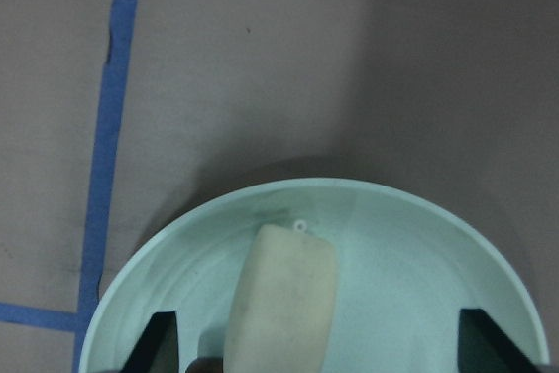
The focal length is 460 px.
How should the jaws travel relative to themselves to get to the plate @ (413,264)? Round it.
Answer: I'd say 0.05 m right, 0.00 m up and 0.05 m forward.
